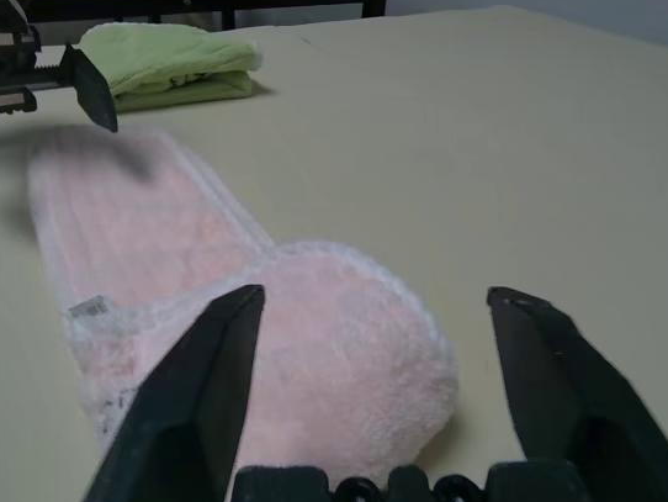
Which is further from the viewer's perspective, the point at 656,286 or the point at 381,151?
the point at 381,151

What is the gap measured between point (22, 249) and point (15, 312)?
5.8cm

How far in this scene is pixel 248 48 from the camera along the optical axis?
1.662 feet

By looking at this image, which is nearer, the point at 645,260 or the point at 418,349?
the point at 418,349

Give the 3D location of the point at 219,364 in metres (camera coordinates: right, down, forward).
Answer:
(-0.021, 0.021, 0.087)

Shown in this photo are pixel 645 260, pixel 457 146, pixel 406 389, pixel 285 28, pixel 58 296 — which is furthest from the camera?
pixel 285 28

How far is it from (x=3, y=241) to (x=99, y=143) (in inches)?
5.17

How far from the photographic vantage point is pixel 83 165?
0.360 meters

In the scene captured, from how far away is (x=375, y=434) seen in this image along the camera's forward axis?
17.4 cm

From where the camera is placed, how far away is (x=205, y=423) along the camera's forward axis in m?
0.077

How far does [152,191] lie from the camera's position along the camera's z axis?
0.339 metres

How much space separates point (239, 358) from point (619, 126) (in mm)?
616

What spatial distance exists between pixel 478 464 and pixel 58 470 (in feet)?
0.554

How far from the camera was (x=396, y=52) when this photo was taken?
749 millimetres

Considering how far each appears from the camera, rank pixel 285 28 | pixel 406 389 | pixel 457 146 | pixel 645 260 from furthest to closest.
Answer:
pixel 285 28, pixel 457 146, pixel 645 260, pixel 406 389

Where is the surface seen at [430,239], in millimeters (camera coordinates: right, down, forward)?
(67, -7, 336)

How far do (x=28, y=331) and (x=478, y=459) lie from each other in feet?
0.725

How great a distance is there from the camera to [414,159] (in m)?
0.439

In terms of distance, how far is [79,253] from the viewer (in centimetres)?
27.5

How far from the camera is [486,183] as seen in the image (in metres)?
0.416

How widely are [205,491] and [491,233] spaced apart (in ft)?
1.009

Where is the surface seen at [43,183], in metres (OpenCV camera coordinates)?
(-0.207, -0.048, 0.337)

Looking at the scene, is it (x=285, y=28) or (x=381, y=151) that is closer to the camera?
(x=381, y=151)
